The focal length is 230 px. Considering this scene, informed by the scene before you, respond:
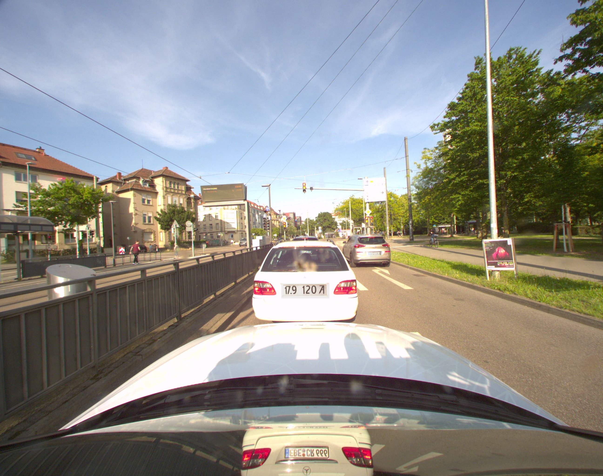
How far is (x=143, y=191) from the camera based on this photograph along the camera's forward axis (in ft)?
150

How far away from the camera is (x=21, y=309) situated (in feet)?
19.2

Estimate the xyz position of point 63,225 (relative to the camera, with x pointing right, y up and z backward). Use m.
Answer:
(-31.11, 1.48, -29.02)

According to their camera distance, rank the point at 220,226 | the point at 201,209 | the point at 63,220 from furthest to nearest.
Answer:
1. the point at 201,209
2. the point at 220,226
3. the point at 63,220

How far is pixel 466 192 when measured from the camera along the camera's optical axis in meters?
14.6

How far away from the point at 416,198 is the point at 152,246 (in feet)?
132

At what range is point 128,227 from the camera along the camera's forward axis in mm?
44505

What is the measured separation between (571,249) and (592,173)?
18.6 feet

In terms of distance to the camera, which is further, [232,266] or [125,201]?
[125,201]

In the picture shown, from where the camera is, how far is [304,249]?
3563 mm

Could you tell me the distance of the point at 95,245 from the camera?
36.8 meters

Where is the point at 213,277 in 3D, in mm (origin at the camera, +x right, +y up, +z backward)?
(-2064, -902, -5076)

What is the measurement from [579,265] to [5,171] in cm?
5478

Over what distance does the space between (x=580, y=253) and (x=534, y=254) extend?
65.8 inches

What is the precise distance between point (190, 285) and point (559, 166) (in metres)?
16.5

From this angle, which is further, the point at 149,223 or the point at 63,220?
the point at 149,223

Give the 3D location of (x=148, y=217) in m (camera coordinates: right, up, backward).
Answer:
(-34.67, 4.19, -49.63)

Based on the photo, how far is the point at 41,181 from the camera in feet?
108

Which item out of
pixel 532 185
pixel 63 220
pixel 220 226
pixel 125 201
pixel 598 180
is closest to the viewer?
pixel 598 180

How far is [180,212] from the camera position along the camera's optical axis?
41771 mm

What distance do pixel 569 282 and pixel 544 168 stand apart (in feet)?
35.7

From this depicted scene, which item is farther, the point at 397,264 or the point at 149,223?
the point at 149,223

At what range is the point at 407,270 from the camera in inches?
386
